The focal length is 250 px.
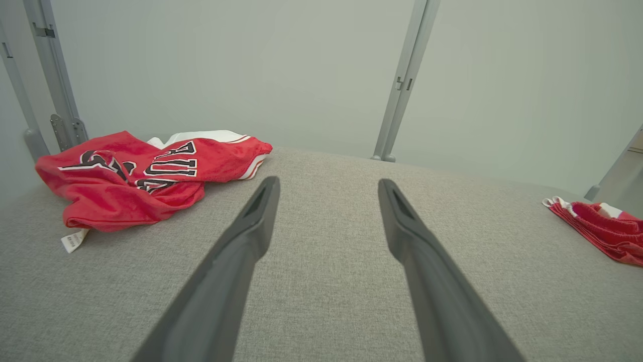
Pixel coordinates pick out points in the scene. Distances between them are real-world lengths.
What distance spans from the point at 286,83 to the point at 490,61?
1.953 ft

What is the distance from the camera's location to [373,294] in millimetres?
227

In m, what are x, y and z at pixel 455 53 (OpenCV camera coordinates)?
(0.383, -0.337, 0.690)

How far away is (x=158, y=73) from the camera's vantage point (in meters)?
0.673

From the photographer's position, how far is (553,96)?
756 mm

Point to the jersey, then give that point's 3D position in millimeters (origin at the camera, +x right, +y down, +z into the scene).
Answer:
(126,185), at (-203, 15, 251)

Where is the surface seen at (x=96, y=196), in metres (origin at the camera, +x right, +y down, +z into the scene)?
(-0.209, 0.024, 0.222)

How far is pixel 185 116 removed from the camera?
73.5 centimetres

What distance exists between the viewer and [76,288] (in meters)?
0.191

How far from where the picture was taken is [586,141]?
834 millimetres

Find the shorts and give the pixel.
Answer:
[602, 229]

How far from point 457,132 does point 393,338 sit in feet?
2.532

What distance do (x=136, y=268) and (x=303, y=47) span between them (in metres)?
0.624

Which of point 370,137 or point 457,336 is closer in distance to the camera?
point 457,336

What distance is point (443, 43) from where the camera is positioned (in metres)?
0.677

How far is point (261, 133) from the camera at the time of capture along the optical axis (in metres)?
0.767

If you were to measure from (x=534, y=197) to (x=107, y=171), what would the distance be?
2.208 ft

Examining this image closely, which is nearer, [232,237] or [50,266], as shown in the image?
[232,237]

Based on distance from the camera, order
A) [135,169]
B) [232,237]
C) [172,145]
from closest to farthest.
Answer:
[232,237], [135,169], [172,145]
